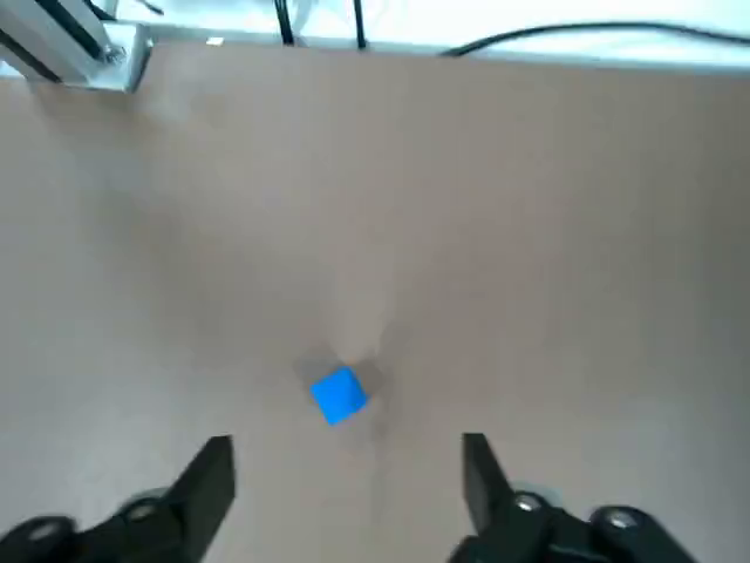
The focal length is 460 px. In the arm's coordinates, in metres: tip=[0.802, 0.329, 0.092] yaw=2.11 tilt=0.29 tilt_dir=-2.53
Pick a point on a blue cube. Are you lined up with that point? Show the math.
Blue cube: pixel (339, 393)
Where the gripper would land: (364, 417)
Gap right in the image ~ -0.011 m
Gap up in the image ~ 0.013 m
Image right, in the arm's axes = (cos(yaw), sin(yaw)) = (cos(2.11), sin(2.11)) = (-0.513, 0.858)
Image up, in the arm's axes = (-sin(yaw), cos(yaw)) = (-0.858, -0.513)
Move = gap right * image right + gap up * image up = -0.011 * (-0.513, 0.858) + 0.013 * (-0.858, -0.513) = (-0.006, -0.016) m
New position = tip + move = (0.802, 0.329) + (-0.006, -0.016) = (0.796, 0.313) m
Distance to move = sqrt((-0.006)**2 + (-0.016)**2) = 0.017 m
Lined up (within 0.02 m)? 0.017 < 0.02, so yes
